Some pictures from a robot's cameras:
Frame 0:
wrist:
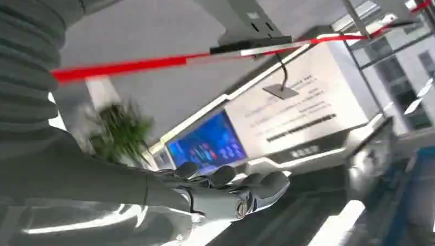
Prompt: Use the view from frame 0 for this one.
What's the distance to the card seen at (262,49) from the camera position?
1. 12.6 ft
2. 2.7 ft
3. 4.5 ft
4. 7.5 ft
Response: 2. 2.7 ft

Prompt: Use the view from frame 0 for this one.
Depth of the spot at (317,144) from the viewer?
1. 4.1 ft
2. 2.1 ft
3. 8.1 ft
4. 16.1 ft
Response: 4. 16.1 ft

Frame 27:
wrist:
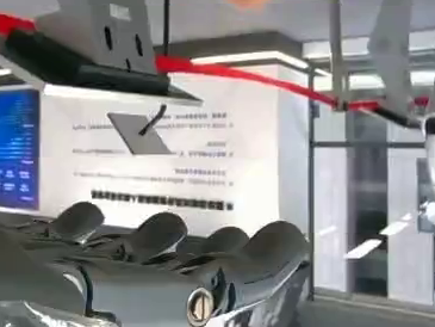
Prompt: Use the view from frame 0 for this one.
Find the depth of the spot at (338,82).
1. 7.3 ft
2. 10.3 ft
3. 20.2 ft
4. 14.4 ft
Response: 4. 14.4 ft

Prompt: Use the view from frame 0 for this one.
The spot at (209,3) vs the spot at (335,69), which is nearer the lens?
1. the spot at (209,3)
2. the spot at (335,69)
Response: 1. the spot at (209,3)

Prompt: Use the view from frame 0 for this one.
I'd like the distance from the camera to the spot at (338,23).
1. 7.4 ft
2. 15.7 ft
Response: 2. 15.7 ft

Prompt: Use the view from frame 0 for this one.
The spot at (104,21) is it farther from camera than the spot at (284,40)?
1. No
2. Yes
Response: 2. Yes

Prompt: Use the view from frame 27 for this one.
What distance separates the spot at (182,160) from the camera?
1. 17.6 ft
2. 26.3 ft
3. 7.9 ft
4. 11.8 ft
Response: 1. 17.6 ft

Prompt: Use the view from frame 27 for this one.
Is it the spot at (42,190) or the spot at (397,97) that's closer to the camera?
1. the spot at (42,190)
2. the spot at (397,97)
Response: 2. the spot at (397,97)

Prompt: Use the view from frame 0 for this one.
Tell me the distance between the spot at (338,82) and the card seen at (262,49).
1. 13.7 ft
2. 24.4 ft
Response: 1. 13.7 ft

